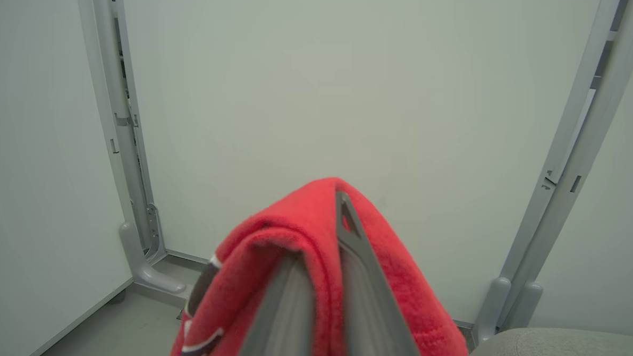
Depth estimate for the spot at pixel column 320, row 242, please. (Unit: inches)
2.9 in
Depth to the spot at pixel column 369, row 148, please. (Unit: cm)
56.0 cm
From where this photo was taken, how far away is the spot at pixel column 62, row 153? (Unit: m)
0.499 m
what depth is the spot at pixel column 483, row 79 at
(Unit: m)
0.463 m
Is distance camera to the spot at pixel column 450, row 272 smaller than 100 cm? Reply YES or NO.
YES
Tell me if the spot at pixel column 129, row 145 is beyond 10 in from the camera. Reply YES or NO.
YES
